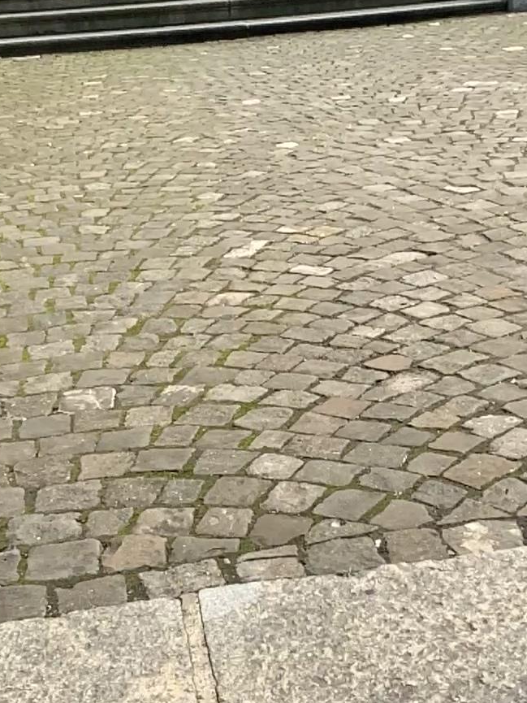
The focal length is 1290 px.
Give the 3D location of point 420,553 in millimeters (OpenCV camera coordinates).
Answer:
(207, 266, 1699)

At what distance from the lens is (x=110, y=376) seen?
2.45 metres

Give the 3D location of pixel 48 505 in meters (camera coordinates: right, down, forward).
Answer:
(-0.32, 0.23, 1.95)

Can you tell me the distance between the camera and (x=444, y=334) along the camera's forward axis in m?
2.52

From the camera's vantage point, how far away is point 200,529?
1823mm

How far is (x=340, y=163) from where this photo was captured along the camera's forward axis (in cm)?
407

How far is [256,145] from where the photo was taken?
179 inches

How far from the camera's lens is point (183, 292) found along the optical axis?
294 cm

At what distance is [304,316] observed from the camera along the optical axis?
2.69 meters

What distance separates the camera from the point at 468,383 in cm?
227

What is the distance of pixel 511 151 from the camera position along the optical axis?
4.05 m
